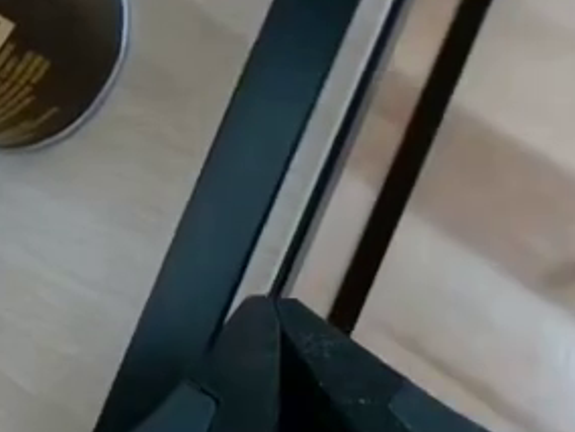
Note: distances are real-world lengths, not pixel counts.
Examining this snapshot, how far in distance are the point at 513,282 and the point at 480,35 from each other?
0.094 m

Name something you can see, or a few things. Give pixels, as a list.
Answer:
- black frame bar (252,230)

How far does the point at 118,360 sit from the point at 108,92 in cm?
11.9

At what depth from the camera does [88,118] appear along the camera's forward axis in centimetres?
28.9

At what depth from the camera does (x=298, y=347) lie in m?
0.085

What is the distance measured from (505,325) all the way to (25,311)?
20.3cm

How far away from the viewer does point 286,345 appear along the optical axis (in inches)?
3.42

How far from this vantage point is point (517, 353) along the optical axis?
24.8 cm

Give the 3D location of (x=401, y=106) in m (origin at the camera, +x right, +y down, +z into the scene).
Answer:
(0.044, -0.043, 0.262)

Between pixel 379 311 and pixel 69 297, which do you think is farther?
pixel 69 297

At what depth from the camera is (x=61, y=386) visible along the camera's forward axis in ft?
0.928

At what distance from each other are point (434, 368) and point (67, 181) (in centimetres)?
17.4

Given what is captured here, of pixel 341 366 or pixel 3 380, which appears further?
pixel 3 380

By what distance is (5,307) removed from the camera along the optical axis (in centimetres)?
29.2

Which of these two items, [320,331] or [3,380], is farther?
[3,380]

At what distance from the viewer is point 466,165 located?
256 mm

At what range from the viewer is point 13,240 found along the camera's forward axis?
294 mm

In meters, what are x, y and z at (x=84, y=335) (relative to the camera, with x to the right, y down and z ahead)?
(-0.091, 0.053, 0.282)
